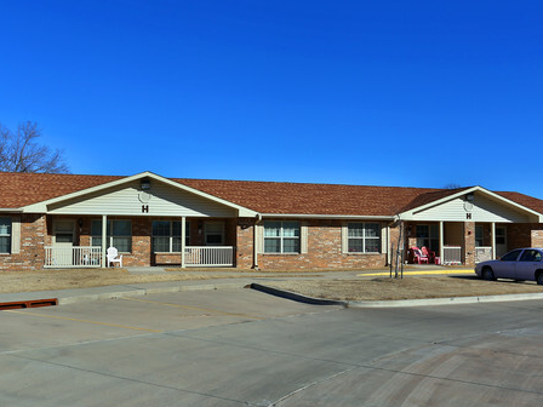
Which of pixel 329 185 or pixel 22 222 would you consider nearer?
pixel 22 222

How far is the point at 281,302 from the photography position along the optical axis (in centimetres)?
1498

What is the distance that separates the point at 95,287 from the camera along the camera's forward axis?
16.9 meters

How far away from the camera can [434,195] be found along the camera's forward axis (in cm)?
2994

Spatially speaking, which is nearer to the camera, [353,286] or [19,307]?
[19,307]

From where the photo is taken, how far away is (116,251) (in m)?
24.3

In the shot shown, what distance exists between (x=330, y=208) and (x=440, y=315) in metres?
14.6

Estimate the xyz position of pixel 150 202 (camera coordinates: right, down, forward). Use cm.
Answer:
(-528, -2, 2412)

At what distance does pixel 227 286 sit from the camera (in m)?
18.3

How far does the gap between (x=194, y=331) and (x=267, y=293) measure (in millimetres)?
6839

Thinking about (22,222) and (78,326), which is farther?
(22,222)

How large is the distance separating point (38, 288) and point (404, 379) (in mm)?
12889

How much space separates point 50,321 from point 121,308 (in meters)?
2.23

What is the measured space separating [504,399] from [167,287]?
12.4 metres

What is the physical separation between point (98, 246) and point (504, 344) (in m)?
18.9

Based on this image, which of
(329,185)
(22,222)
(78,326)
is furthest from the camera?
(329,185)

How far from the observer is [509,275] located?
2116cm

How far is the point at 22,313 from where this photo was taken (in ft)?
40.6

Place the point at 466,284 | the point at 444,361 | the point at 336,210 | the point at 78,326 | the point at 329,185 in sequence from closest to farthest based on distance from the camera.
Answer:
the point at 444,361
the point at 78,326
the point at 466,284
the point at 336,210
the point at 329,185

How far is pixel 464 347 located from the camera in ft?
29.6

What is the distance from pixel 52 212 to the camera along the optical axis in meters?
22.8

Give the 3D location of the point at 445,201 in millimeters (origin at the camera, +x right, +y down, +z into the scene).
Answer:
(8787, -81, 28431)

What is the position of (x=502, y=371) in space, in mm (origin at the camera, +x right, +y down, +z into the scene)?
(3033, 2211, 7363)
